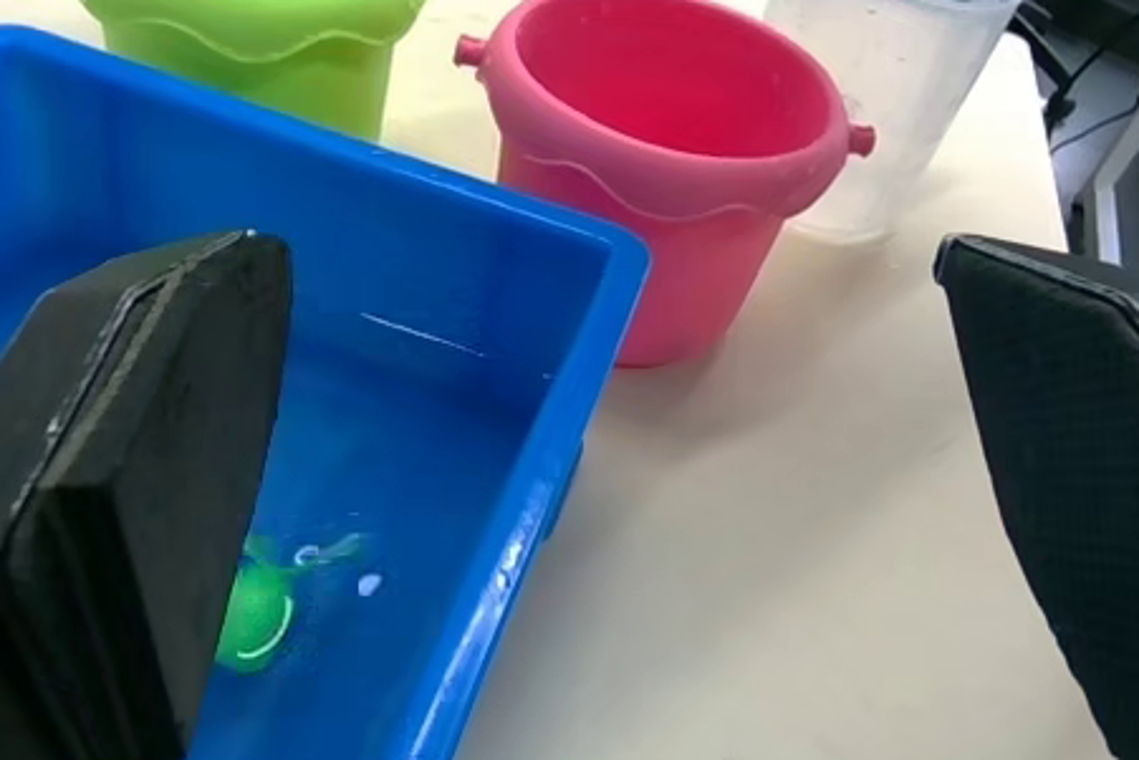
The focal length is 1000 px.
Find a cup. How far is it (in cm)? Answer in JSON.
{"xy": [900, 3], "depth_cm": 35.7}
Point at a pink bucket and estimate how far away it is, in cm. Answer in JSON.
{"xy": [753, 135], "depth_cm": 34.1}
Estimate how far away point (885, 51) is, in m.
0.370
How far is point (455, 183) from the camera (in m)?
0.254
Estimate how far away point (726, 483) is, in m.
0.303
